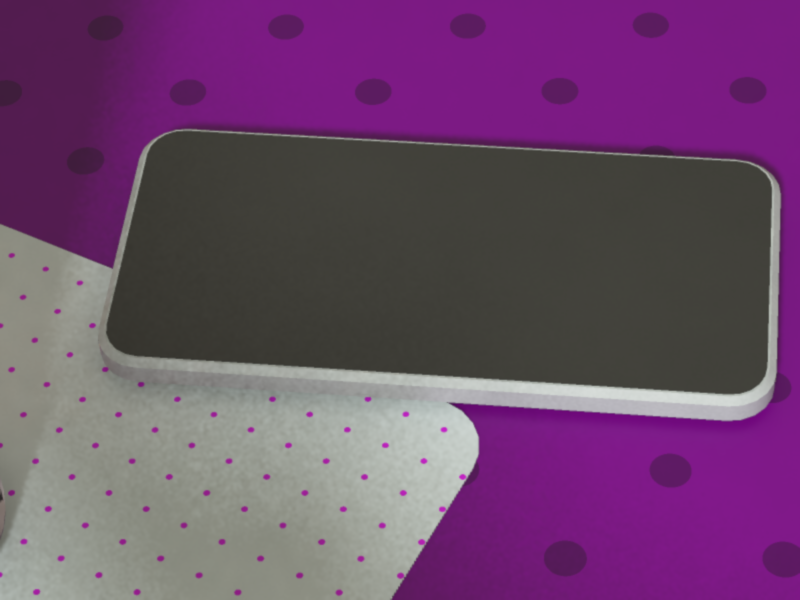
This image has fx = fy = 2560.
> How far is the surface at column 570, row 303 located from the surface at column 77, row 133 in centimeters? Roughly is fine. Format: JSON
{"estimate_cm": 13}
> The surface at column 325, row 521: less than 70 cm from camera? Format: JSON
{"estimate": true}
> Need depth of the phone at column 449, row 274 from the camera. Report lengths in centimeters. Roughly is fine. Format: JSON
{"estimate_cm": 57}
